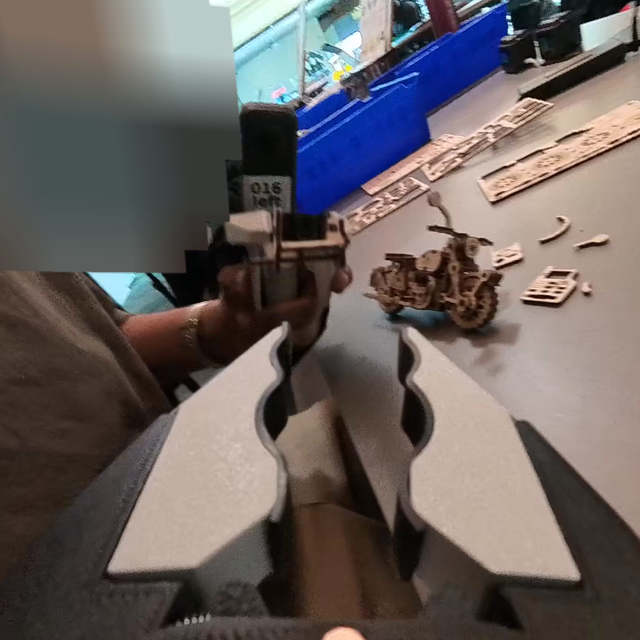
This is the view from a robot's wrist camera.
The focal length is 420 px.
Please give distance of point (x=356, y=224) from point (x=605, y=76). (Unit: m) A rough figure will do.
Answer: 0.37 m
distance camera point (x=200, y=458)
(Unit: m) A rough figure will do.
Answer: 0.08 m
Checking: how far is point (x=638, y=312) from my camera right now (m)? A rough figure will do.
Answer: 0.22 m
Is point (x=306, y=556) further away from the camera than point (x=356, y=224)?
Answer: no
Of point (x=605, y=76) and point (x=319, y=453), which sits deeper in the scene?
Answer: point (x=605, y=76)
Please determine how far apart point (x=638, y=312) and point (x=306, y=556) are. (Unit: m) A rough figure will do.
Answer: 0.22 m
What is the distance between the camera and point (x=342, y=529) (m)? A rough figure will do.
Answer: 0.22 m
